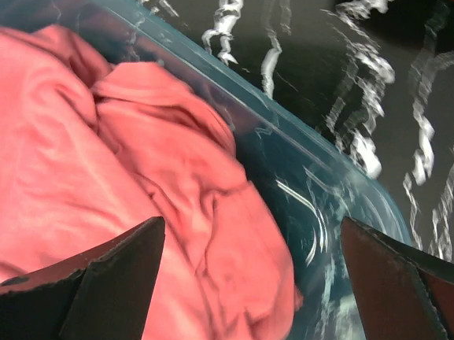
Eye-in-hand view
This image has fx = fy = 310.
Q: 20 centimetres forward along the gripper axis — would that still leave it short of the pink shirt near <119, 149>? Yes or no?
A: No
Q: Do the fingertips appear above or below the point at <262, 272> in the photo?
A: Above
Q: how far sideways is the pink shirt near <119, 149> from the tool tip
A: Left by 3.9 inches
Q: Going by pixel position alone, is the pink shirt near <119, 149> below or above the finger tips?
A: Above
